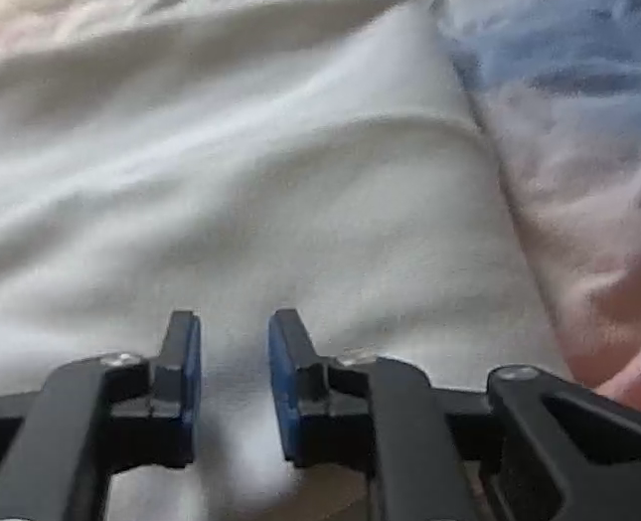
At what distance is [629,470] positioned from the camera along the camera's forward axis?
69mm

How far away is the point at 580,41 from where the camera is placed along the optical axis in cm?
29.1

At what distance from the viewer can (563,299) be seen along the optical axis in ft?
0.666

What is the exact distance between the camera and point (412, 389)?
0.304 feet

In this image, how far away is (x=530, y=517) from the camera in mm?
76

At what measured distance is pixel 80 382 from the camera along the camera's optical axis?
9.0 centimetres

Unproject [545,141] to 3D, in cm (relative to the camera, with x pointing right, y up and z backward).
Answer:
(8.0, 4.0, -25.1)

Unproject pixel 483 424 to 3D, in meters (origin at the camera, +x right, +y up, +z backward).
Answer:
(0.021, -0.021, -0.091)

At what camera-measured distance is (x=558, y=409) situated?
0.285 ft

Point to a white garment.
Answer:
(59, 183)

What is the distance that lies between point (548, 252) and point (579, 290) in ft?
0.066

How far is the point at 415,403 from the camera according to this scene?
89 mm

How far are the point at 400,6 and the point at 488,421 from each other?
0.774ft
